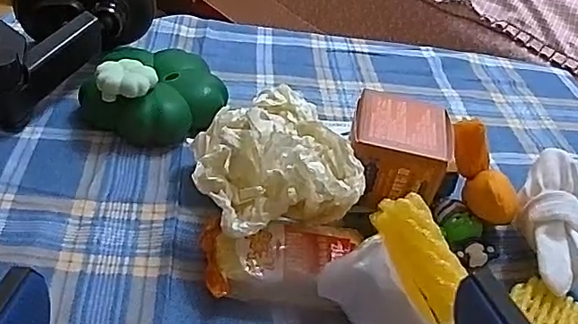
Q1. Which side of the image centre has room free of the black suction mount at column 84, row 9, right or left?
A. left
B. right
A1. B

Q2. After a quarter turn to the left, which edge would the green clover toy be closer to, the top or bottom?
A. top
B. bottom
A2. B

